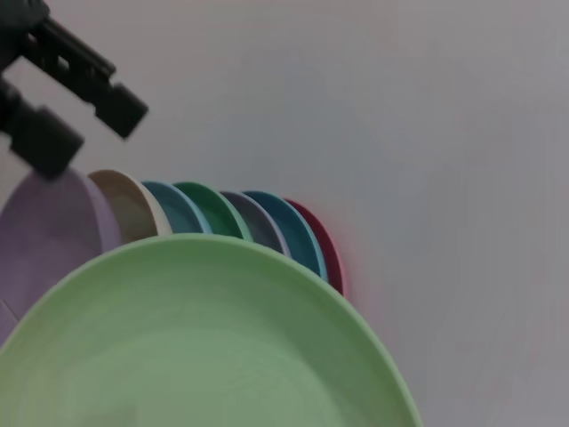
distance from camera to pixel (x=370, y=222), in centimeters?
45.1 centimeters

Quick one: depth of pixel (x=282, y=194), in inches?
20.5 inches

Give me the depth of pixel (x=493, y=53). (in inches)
15.0 inches

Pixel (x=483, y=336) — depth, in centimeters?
39.0 centimeters

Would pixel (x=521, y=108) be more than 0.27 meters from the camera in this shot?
yep

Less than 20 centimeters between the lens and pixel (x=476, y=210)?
nope

